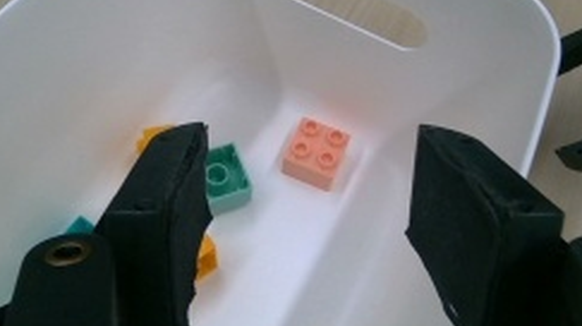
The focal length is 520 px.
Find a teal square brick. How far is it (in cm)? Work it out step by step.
Pixel: (228, 183)
Endpoints: (214, 150), (233, 207)
Size in the image = sqrt((233 - 214)^2 + (207 - 150)^2) = 60 px
Real size: about 3.4 cm
Distance = focal length * real size / size in the image = 520 * 3.4 / 60 = 29.5 cm
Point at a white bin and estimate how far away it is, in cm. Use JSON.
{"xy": [161, 34], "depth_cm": 28.2}
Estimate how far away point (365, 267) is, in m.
0.293
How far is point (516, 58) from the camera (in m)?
0.218
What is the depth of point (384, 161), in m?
0.323
